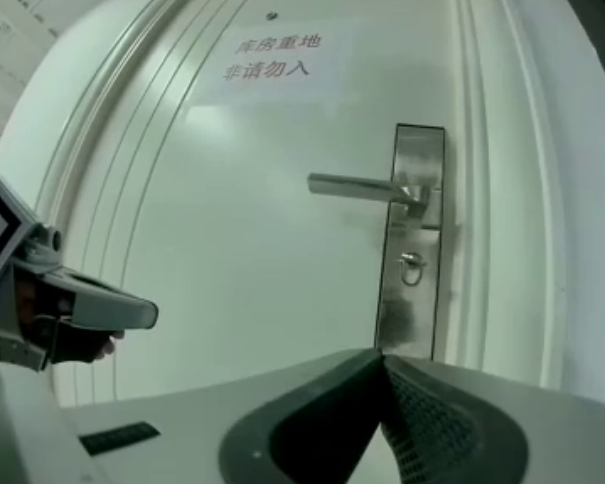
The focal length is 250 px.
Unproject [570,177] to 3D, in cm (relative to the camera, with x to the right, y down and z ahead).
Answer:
(34.5, -8.5, 20.5)

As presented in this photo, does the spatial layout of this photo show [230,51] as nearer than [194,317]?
No

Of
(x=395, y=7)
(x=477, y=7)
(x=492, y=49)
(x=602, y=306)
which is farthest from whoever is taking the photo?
(x=395, y=7)

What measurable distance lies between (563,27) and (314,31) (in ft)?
1.798

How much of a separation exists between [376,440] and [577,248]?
0.347 m

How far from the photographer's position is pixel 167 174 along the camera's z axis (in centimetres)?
45.5

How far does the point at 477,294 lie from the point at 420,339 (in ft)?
0.284

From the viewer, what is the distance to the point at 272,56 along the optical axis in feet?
1.475

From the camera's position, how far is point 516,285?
0.203m

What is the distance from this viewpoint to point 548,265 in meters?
0.185

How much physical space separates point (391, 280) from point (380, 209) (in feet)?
0.310

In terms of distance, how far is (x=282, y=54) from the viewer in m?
0.443

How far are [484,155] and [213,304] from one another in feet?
1.371

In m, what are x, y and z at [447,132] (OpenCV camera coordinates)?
(0.201, -0.162, 0.306)

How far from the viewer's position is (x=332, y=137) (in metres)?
0.364

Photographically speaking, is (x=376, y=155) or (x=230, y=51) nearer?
(x=376, y=155)

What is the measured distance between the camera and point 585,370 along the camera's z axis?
6.27 inches

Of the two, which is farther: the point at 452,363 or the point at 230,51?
the point at 230,51

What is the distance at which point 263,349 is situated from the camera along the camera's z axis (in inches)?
13.13

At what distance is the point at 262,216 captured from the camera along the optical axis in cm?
37.3

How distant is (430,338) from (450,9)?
63.9 cm

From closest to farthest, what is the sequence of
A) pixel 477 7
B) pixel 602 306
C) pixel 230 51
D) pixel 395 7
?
pixel 602 306, pixel 477 7, pixel 395 7, pixel 230 51

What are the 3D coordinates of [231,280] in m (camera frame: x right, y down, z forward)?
(-0.099, 0.053, 0.368)
